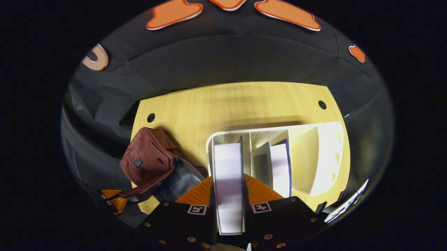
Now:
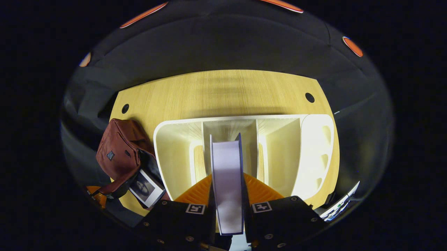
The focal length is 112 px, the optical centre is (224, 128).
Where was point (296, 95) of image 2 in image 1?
[311, 103]
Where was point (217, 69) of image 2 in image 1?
[240, 81]
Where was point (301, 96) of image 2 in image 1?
[315, 103]
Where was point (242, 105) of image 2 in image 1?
[266, 116]
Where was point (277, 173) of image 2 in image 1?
[298, 175]
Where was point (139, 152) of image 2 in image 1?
[175, 159]
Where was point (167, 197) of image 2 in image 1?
hidden
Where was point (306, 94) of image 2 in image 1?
[319, 101]
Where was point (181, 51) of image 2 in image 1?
[211, 65]
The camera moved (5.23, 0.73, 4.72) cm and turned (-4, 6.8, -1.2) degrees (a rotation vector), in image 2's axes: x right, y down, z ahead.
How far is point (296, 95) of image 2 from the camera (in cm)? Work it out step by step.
Match in image 1: (311, 103)
Lens distortion: too large to triangulate
Depth ~ 37.4 cm
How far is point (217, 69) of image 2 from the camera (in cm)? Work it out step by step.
Match in image 1: (240, 81)
Lens distortion: too large to triangulate
Depth ~ 38.2 cm
